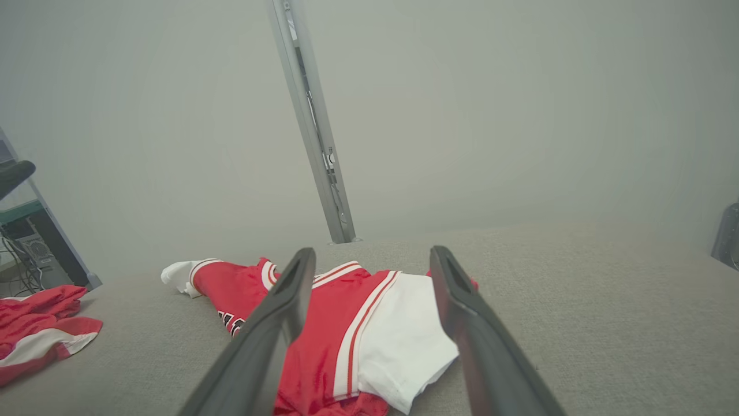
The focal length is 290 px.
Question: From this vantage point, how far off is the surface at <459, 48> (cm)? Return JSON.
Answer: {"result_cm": 60.5}

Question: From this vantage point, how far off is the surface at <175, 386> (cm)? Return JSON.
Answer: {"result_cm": 27.4}

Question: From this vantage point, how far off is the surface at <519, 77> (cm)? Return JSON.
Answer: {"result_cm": 60.9}

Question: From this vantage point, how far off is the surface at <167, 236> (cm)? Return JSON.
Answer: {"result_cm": 92.1}

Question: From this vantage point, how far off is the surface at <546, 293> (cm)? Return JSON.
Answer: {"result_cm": 29.9}

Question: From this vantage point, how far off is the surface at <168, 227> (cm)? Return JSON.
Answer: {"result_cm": 90.5}

